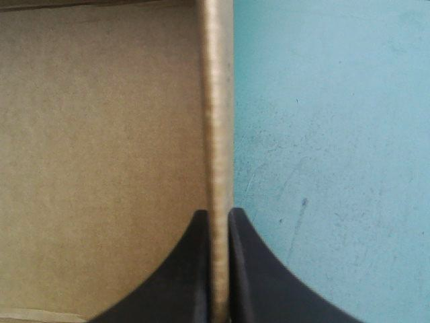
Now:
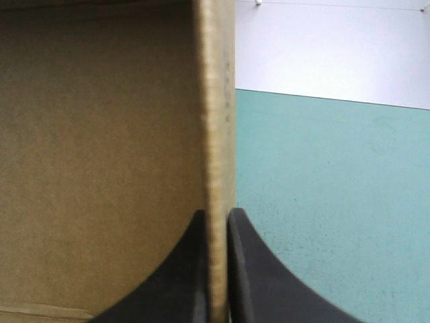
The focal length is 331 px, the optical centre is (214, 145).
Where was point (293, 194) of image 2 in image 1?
[296, 96]
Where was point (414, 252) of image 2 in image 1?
[416, 156]
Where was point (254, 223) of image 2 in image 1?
[252, 124]
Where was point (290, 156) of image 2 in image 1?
[299, 56]
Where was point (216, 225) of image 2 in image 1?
moved
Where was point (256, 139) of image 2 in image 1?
[264, 38]
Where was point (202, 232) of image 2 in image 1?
on the gripper
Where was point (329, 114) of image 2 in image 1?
[350, 10]
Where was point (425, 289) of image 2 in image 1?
[421, 191]
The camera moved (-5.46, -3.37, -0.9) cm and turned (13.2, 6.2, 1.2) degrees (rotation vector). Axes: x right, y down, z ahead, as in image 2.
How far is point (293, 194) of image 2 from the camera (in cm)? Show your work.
In image 1: (296, 96)
Lens distortion: small
Corrected for the turn = (296, 96) rotated by (-13.2, -6.2, -1.2) degrees = (258, 172)
Parallax in x = 258 - 293 = -35 px
Pixels from centre = 258 - 214 = 44 px
Depth = (focal length * move right - pixels from centre * move ahead) / parallax = (331 * (-5.46) - 44 * (-0.9)) / (-35) = (-1807.26 - (-39.6)) / (-35) = -1767.66 / (-35) = 50.5 cm
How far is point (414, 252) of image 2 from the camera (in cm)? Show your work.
In image 1: (416, 156)
Lens distortion: small
Corrected for the turn = (416, 156) rotated by (-13.2, -6.2, -1.2) degrees = (376, 228)
Parallax in x = 376 - 414 = -38 px
Pixels from centre = 376 - 214 = 162 px
Depth = (focal length * move right - pixels from centre * move ahead) / parallax = (331 * (-5.46) - 162 * (-0.9)) / (-38) = (-1807.26 - (-145.8)) / (-38) = -1661.46 / (-38) = 43.7 cm
